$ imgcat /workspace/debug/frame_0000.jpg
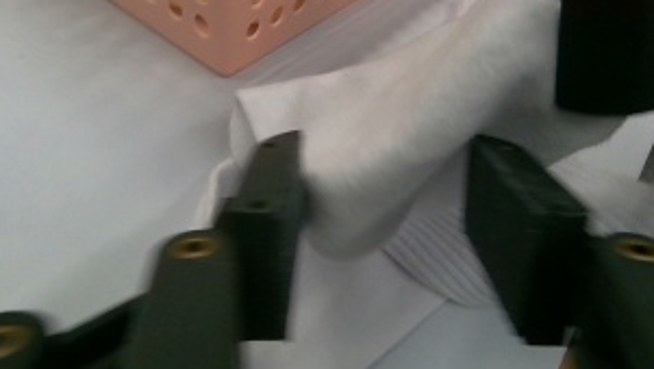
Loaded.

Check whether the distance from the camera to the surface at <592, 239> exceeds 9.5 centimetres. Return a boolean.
False
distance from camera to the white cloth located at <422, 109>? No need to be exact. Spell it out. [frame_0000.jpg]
Ten centimetres
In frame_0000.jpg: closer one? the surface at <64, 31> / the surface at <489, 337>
The surface at <489, 337>
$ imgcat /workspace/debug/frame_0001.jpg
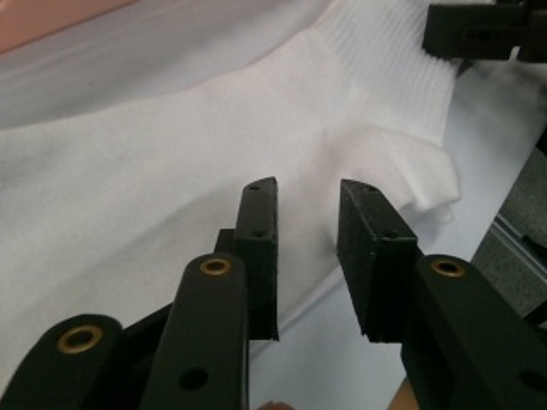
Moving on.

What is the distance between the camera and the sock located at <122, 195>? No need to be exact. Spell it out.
Eleven centimetres
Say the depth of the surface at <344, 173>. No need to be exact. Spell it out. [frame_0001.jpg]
Thirteen centimetres
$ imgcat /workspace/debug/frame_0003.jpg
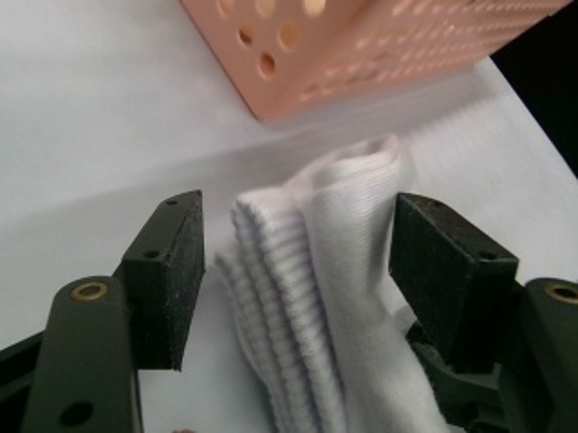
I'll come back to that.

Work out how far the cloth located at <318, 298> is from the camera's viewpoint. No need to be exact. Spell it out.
Ten centimetres
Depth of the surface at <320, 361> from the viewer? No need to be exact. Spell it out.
Nine centimetres
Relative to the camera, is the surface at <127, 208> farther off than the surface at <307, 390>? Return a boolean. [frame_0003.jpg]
True
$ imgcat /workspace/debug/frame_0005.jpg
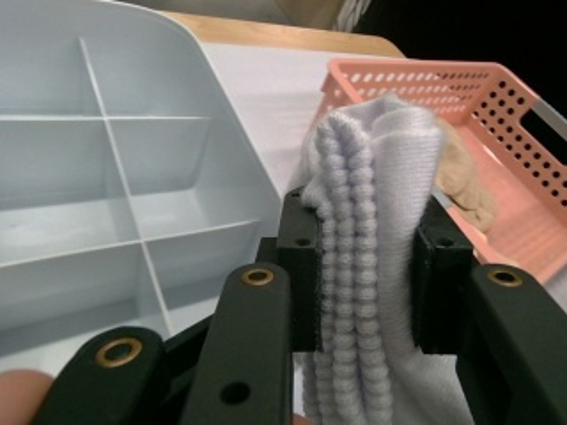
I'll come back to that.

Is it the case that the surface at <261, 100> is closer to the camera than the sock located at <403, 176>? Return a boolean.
False
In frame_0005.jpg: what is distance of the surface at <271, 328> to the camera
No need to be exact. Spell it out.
Six centimetres
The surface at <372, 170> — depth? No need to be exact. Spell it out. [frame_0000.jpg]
Eleven centimetres
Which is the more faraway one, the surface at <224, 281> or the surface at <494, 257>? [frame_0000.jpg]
The surface at <494, 257>
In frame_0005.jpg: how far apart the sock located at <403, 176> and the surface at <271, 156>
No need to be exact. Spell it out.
Twenty-five centimetres
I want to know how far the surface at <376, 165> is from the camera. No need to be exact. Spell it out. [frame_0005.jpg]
Nine centimetres
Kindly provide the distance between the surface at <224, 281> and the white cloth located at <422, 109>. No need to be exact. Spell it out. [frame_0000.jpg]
Six centimetres
